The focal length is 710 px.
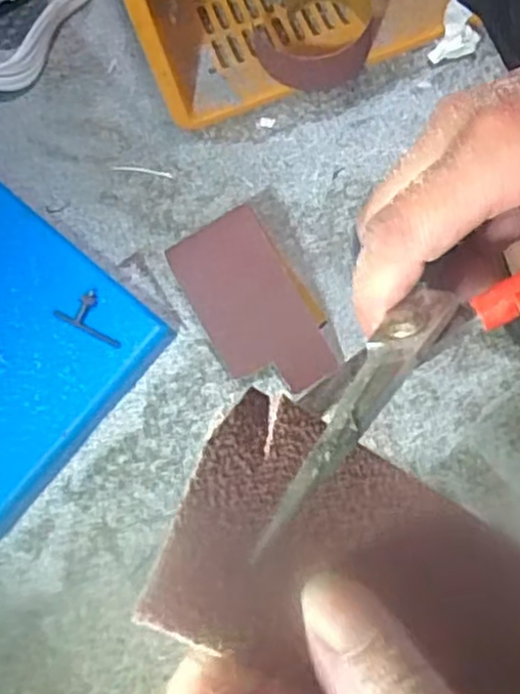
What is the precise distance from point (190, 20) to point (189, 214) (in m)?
0.256

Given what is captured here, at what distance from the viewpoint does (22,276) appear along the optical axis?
2.453 feet

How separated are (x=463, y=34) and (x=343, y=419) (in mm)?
764

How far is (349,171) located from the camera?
0.787 m

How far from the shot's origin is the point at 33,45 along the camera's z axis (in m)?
0.824

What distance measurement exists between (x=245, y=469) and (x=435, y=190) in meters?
0.090

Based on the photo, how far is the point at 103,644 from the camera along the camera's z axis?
2.339 ft

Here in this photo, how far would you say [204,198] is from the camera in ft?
2.629

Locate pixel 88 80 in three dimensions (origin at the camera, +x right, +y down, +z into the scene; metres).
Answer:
(-0.216, -0.336, 0.847)

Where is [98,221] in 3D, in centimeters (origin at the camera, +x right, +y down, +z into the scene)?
(-18.5, -14.8, 80.4)

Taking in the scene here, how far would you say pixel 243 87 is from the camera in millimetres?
806

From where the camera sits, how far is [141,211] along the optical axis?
0.805m

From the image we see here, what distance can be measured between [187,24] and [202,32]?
0.020 metres

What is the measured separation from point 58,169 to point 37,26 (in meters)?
0.185

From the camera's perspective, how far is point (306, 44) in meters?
0.816

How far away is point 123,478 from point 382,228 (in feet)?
1.949

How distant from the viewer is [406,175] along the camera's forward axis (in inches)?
8.63

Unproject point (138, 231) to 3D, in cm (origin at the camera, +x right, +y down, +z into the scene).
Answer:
(-13.8, -13.5, 79.9)
